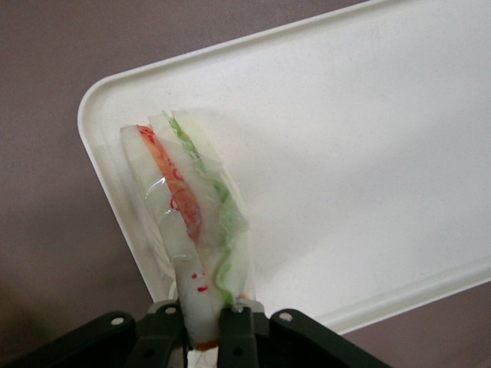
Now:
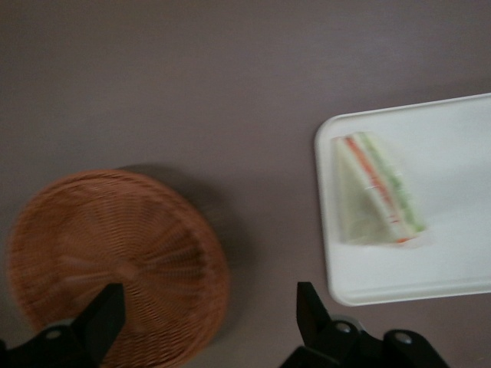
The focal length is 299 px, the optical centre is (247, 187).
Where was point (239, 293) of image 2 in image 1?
out of view
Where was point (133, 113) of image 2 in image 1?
out of view
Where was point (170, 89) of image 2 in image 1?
out of view
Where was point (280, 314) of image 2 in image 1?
out of view
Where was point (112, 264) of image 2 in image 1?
out of view
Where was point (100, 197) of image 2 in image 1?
out of view
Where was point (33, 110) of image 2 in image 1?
out of view
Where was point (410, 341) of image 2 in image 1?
on the gripper
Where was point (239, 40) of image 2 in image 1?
out of view
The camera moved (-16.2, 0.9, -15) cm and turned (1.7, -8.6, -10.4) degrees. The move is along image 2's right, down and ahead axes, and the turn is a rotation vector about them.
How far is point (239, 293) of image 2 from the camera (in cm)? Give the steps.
Same point in image 1: out of view, so can't triangulate
Estimated depth ~ 43.4 cm
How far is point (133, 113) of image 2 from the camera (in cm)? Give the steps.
Same point in image 1: out of view, so can't triangulate
Estimated depth ~ 38.8 cm
